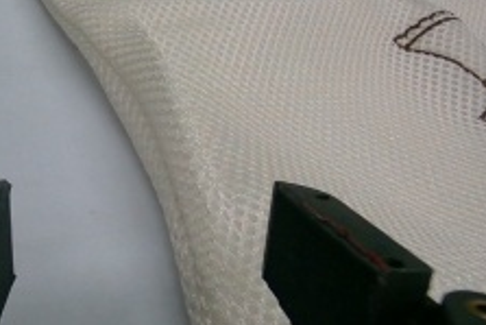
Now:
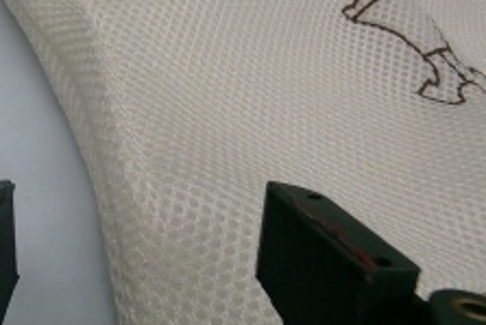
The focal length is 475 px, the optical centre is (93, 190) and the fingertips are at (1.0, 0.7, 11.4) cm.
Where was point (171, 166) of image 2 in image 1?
[241, 177]
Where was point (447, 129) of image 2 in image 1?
out of view
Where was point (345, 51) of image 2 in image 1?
[400, 77]
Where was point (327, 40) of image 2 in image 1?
[381, 67]
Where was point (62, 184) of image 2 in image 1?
[125, 199]
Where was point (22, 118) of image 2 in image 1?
[84, 137]
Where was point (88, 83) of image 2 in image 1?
[153, 100]
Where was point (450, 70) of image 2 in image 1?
out of view
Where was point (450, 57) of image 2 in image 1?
out of view
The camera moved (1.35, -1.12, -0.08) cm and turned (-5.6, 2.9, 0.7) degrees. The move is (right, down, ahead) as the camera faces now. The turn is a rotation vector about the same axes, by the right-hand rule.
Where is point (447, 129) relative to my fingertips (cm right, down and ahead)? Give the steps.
Same point in image 1: out of view, so can't triangulate
Depth ≈ 20.2 cm
Right of the camera = (x − centre x) × depth / focal length = (447 − 93) × 20.2 / 475 = 15.1 cm
Down from the camera = (y − centre y) × depth / focal length = (129 − 190) × 20.2 / 475 = -2.6 cm
Offset = (right, down, depth) − fingertips = (15.1, -2.6, 20.2) − (1.0, 0.7, 11.4) = (14.1, -3.3, 8.8) cm
Would the fingertips close on that exact spot? no
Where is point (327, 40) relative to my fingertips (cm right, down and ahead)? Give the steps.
Same point in image 1: (381, 67)
Lens distortion: small
With the camera's turn undone = (381, 67) rotated by (5.6, -2.9, -0.7) degrees = (355, 17)
Parallax in x = 355 − 327 = 28 px
Pixels from centre = 355 − 93 = 262 px
Depth = (focal length × move right − pixels from centre × move ahead) / parallax = (475 × 1.35 − 262 × (-0.08)) / 28 = (641.25 − (-20.96)) / 28 = 662.21 / 28 = 23.7 cm
Right of the camera = (x − centre x) × depth / focal length = (327 − 93) × 23.7 / 475 = 11.7 cm
Down from the camera = (y − centre y) × depth / focal length = (40 − 190) × 23.7 / 475 = -7.5 cm
Offset = (right, down, depth) − fingertips = (11.7, -7.5, 23.7) − (1.0, 0.7, 11.4) = (10.7, -8.2, 12.3) cm
Would the fingertips close on that exact spot? no
